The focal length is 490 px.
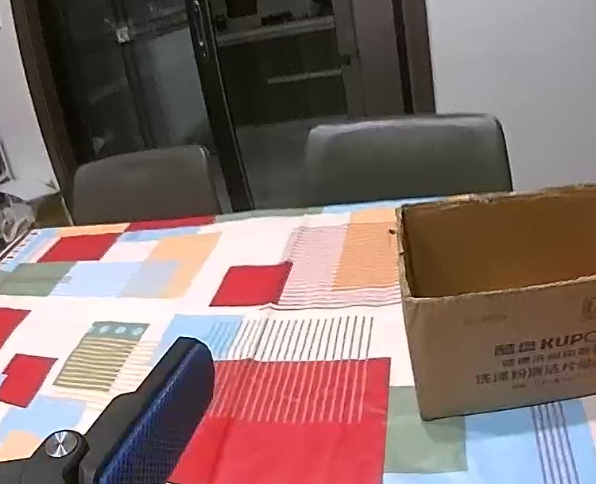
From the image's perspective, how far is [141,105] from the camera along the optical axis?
5.924 ft

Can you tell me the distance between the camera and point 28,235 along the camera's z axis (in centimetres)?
104.8

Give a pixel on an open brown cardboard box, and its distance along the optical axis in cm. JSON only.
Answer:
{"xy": [540, 299], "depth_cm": 32.6}

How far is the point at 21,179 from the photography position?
1964mm

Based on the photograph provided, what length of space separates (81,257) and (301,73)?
2.85 metres

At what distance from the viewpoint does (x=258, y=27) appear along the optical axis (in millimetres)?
3394

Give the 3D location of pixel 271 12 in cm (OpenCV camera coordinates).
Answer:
(-28.1, -180.0, 359.6)

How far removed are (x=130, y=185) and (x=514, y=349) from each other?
2.759 feet

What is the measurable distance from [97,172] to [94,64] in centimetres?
100.2

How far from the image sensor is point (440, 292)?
510mm

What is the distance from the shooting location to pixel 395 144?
2.758 feet

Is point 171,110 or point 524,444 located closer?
point 524,444

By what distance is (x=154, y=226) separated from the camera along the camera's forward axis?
0.93 m

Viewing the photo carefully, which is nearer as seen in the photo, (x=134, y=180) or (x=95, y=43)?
(x=134, y=180)

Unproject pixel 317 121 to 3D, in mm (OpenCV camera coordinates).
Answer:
(128, -873, 3511)

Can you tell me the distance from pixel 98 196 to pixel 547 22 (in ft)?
4.28

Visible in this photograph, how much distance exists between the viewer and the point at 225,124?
1735mm

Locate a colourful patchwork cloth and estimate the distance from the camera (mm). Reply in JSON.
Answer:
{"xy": [294, 426], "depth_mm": 458}

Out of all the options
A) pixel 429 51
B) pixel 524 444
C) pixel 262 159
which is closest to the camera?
pixel 524 444
